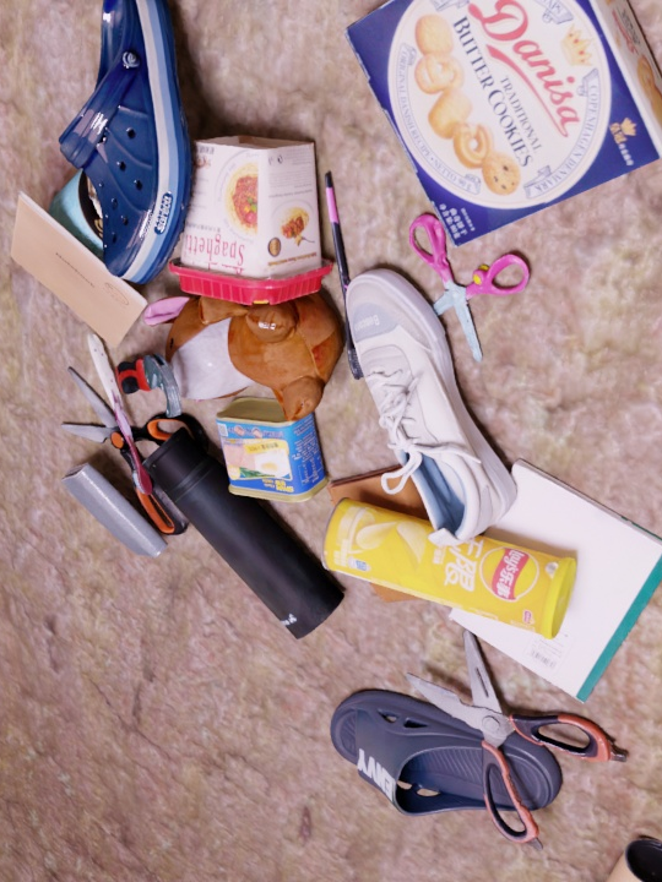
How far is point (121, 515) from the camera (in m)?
1.264
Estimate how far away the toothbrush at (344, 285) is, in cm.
96.9
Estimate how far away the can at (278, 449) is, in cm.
109.4
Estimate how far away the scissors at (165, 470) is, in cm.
124.8
